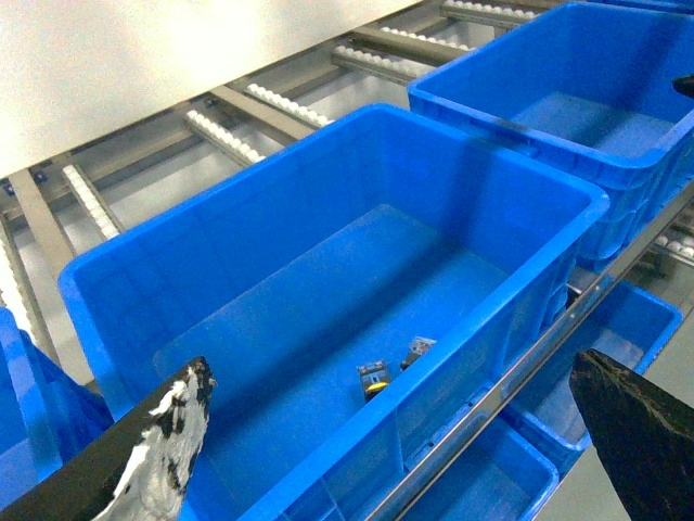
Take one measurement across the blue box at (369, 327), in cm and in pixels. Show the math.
True size ≈ 35.0 cm
Endpoints: (279, 153), (430, 443)
Size in pixels = sqrt((430 - 279)^2 + (443 - 153)^2) = 327 px
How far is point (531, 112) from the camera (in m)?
0.823
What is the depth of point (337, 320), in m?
0.541
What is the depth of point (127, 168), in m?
0.957
